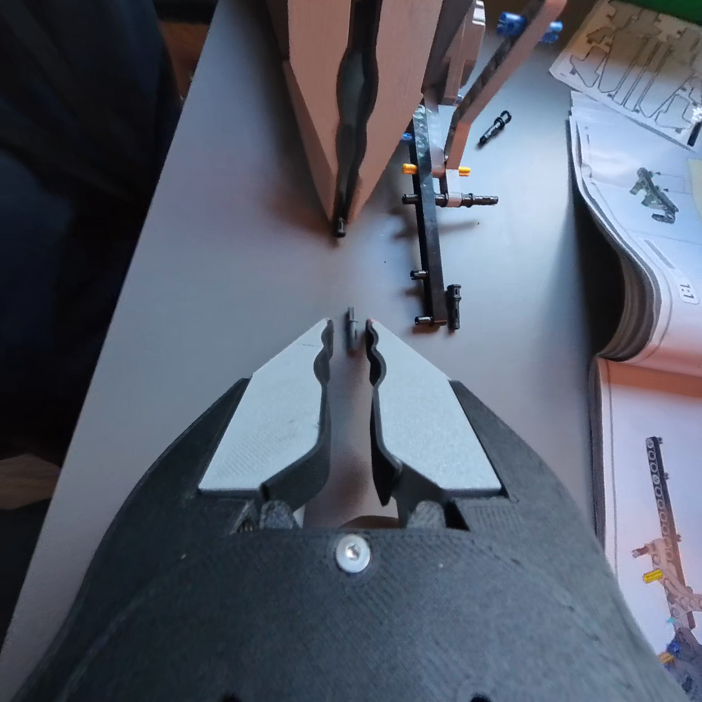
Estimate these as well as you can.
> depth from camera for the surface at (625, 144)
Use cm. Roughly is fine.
19 cm.
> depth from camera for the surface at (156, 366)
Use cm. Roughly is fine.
14 cm.
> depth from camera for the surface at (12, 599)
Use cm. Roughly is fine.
18 cm.
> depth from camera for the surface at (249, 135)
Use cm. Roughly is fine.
17 cm.
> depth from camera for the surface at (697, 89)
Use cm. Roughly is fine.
21 cm.
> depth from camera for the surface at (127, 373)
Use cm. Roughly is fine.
14 cm.
